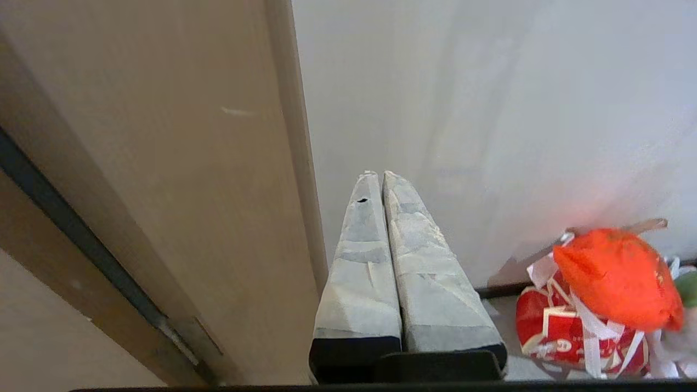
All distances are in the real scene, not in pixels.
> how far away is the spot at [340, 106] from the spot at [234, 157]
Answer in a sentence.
The estimated distance from the spot at [340, 106] to the spot at [234, 157] is 20.4 centimetres.
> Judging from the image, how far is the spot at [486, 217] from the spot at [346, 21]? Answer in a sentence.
The straight-line distance between the spot at [486, 217] and the spot at [346, 21] is 46.6 centimetres.
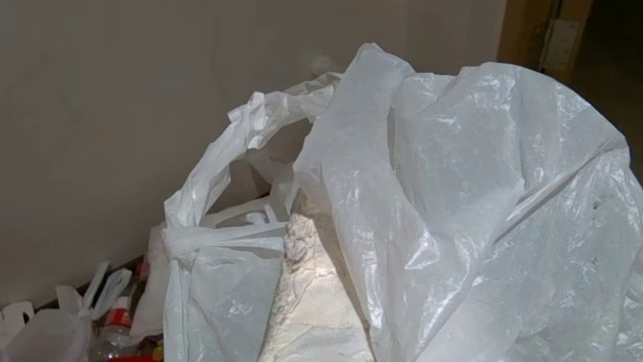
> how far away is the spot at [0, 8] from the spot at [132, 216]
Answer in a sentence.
The estimated distance from the spot at [0, 8] to the spot at [132, 216] is 38.5 centimetres.
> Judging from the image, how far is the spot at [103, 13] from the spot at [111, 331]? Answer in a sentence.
The straight-line distance between the spot at [103, 13] and the spot at [111, 331] is 48.7 centimetres.
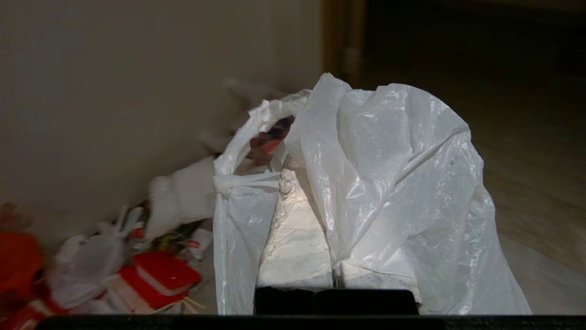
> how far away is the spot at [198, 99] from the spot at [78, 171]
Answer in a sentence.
The estimated distance from the spot at [198, 99] to the spot at [78, 171] is 39.6 centimetres.
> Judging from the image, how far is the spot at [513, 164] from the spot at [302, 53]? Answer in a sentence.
The straight-line distance between the spot at [513, 164] and the spot at [302, 53] is 83.0 centimetres.
